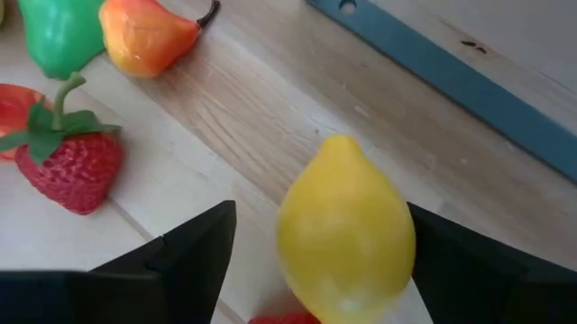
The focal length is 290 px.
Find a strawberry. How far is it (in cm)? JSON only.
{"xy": [68, 152], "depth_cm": 10.1}
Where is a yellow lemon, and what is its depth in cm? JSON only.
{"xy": [345, 229], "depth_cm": 7.7}
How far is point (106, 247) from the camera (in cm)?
12.4
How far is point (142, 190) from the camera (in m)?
0.125
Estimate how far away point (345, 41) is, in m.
0.125
